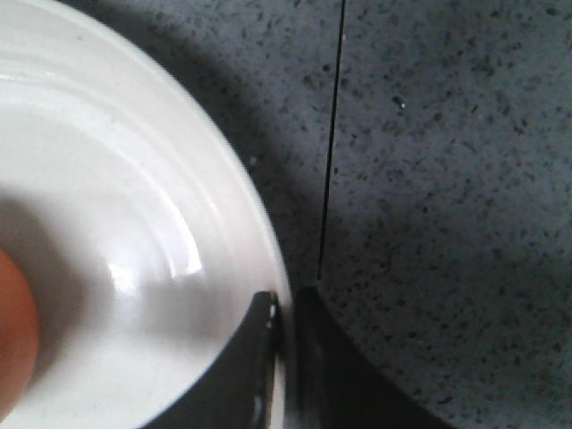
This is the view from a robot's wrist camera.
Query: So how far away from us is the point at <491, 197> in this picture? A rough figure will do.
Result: around 5 in
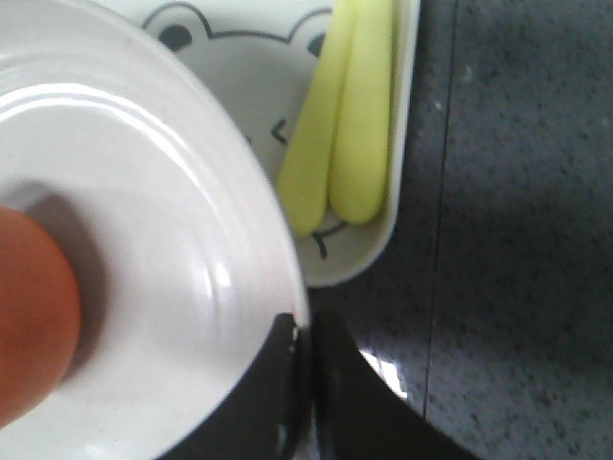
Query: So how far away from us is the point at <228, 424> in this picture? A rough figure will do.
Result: around 3 in
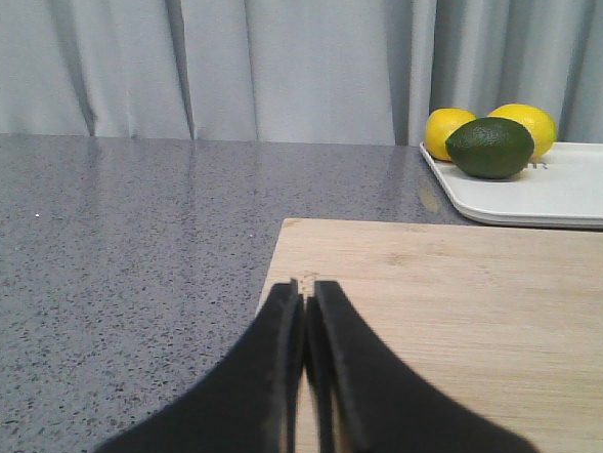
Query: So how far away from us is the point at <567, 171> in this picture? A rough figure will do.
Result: around 22 in
